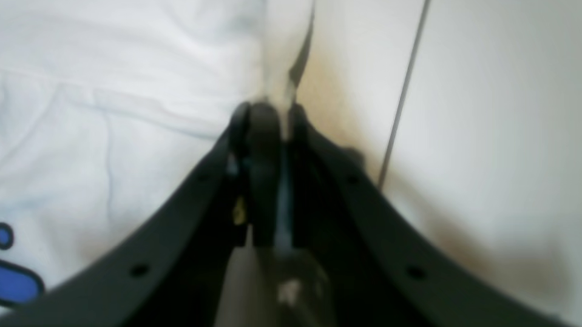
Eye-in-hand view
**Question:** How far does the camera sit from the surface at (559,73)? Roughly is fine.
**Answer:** 0.11 metres

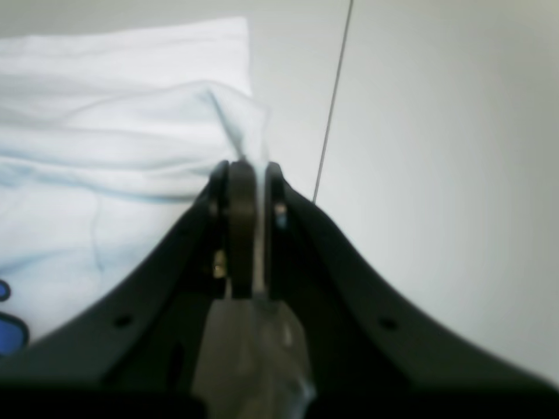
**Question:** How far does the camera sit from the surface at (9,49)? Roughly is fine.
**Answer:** 0.15 metres

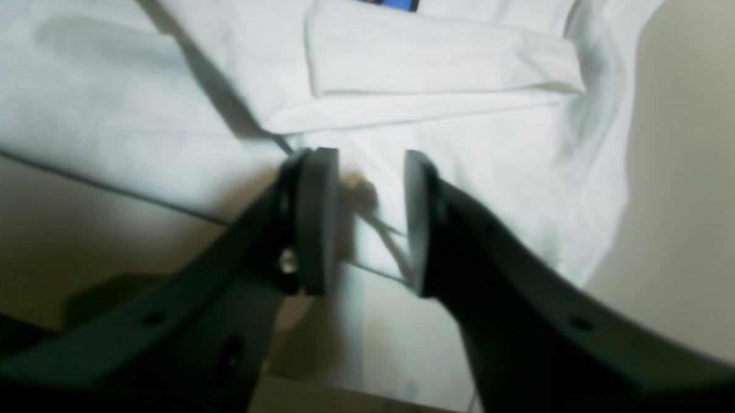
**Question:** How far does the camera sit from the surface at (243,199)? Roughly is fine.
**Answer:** 0.13 metres

